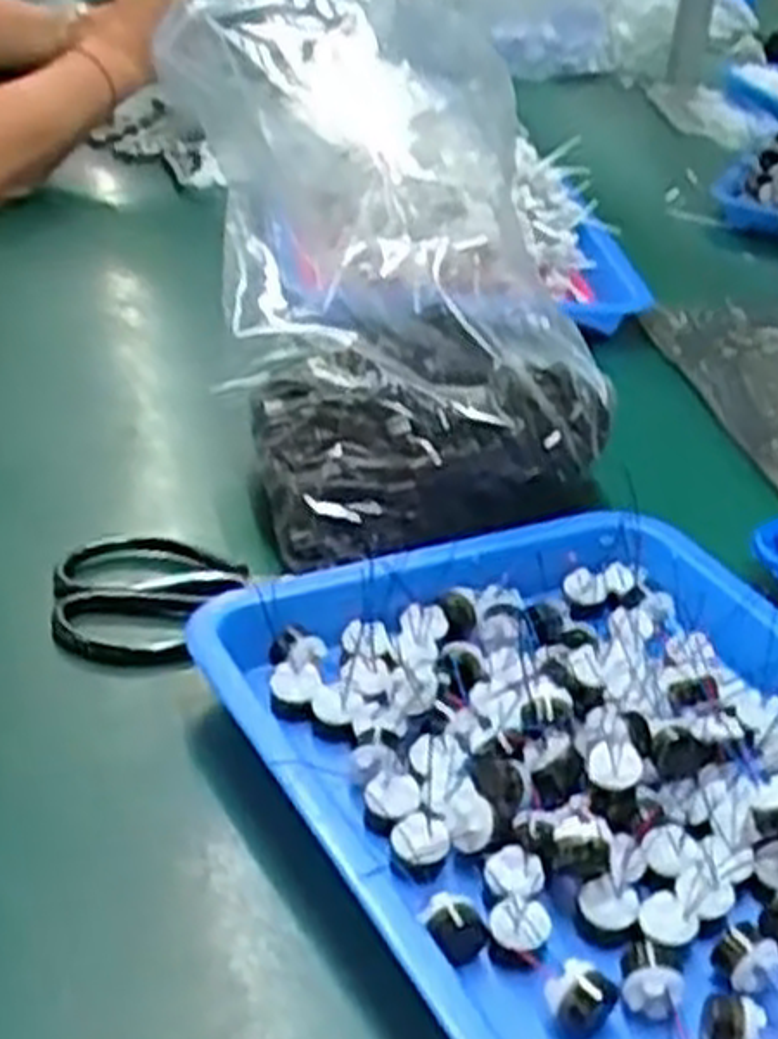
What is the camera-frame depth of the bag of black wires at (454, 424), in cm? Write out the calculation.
Edges: (257, 469), (610, 392)
Real size across the view ≈ 18.4 cm
Size in the image = sqrt((610 - 257)^2 + (469 - 392)^2) = 361 px
Focal length ≈ 1330 px
Depth = focal length * real size / size in the image = 1330 * 18.4 / 361 = 67.8 cm
